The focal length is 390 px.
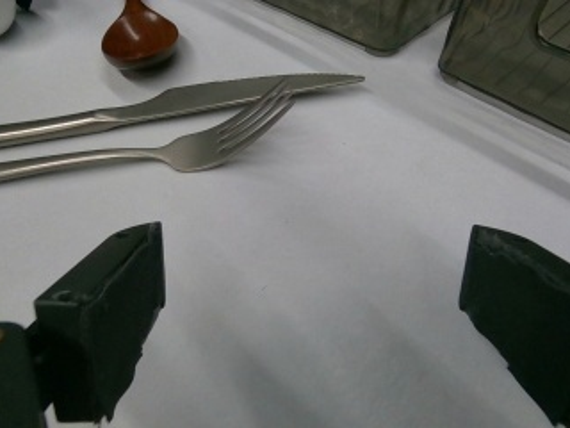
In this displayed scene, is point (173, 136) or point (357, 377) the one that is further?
point (173, 136)

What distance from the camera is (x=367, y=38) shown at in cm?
20.3

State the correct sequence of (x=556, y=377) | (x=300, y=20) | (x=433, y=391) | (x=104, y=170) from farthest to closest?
(x=300, y=20) > (x=104, y=170) > (x=433, y=391) > (x=556, y=377)

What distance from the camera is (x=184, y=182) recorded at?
6.30 inches

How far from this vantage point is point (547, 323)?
0.07m

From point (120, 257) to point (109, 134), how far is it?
128 millimetres

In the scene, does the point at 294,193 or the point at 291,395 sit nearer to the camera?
the point at 291,395

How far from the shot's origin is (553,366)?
0.07m

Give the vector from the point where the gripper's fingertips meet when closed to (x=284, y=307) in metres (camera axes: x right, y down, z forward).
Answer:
(-0.006, 0.024, 0.014)

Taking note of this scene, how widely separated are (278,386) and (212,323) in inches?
1.13

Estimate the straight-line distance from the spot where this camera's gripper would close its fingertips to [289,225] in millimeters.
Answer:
33

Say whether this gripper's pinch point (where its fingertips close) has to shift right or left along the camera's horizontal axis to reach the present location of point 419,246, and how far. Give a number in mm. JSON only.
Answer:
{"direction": "right", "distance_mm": 42}

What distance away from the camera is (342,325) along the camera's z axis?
12.2 cm

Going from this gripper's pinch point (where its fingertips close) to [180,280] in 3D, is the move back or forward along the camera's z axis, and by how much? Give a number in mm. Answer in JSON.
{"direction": "forward", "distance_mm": 21}

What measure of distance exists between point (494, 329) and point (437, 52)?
0.549 ft

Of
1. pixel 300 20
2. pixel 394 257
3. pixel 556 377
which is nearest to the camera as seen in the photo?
pixel 556 377

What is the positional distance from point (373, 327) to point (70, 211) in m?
0.12

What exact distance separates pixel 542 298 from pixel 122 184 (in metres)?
0.15

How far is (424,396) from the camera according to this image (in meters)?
0.11

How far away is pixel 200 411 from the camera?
0.11 metres

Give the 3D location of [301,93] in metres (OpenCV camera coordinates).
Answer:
(0.008, -0.059, 0.190)

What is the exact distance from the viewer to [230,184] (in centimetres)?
15.9

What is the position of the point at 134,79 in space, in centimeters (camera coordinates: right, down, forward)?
(-8.1, -7.2, 20.5)

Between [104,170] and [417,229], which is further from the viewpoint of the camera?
[104,170]

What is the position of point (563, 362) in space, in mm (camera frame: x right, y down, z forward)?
(47, 25, 67)

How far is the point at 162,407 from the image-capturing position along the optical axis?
0.360 ft

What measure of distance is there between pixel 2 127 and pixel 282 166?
135mm
